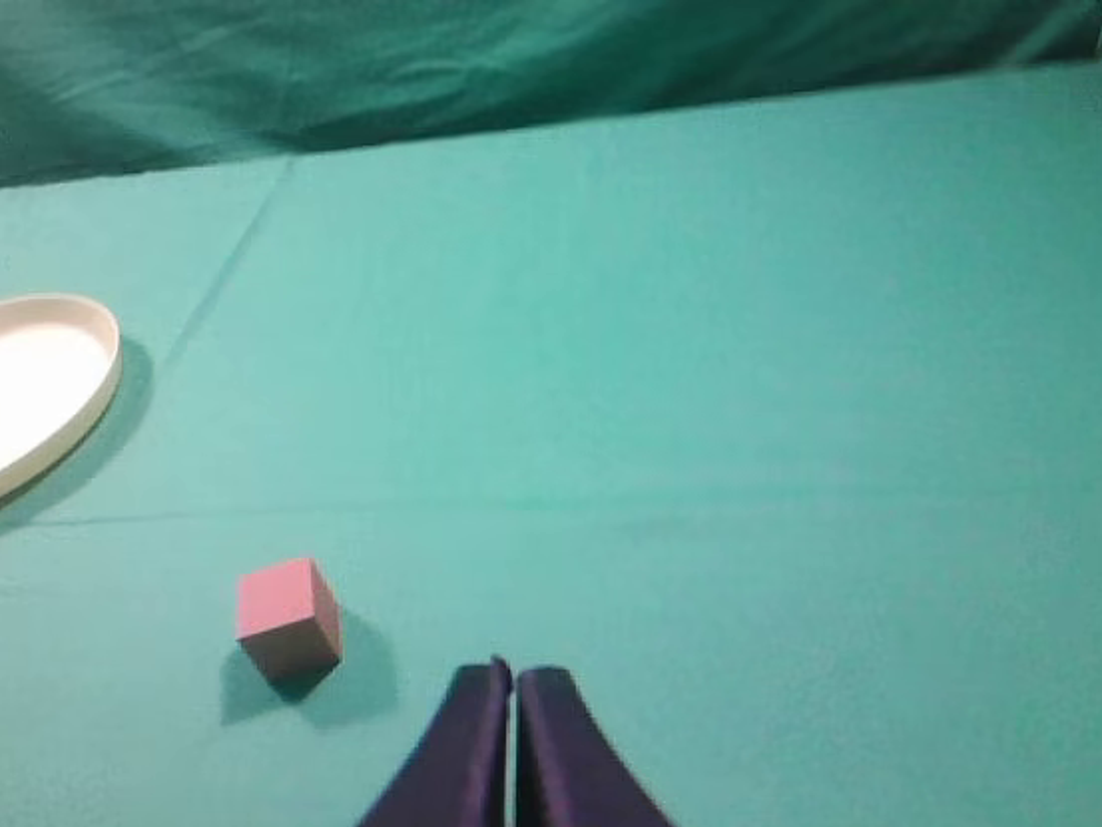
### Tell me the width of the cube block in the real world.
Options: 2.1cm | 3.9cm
3.9cm

